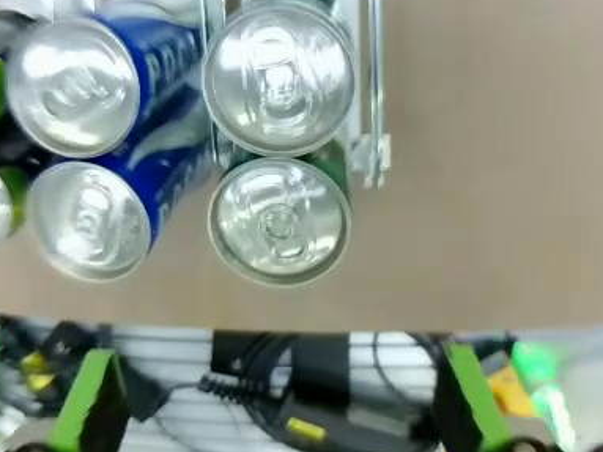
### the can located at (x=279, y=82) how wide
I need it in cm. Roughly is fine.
about 5 cm

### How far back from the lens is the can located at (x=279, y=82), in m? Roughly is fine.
about 0.18 m

